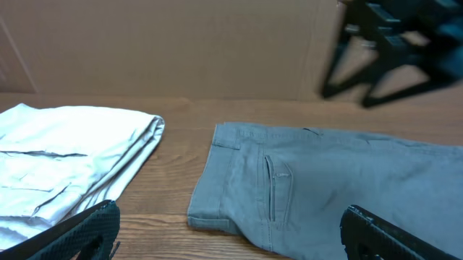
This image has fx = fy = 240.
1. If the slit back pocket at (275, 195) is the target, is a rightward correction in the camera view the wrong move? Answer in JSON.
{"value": "no"}
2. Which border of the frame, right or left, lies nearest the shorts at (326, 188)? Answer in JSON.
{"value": "right"}
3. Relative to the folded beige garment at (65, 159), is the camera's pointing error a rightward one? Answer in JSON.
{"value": "yes"}
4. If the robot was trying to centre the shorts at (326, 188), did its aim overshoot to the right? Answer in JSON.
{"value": "no"}
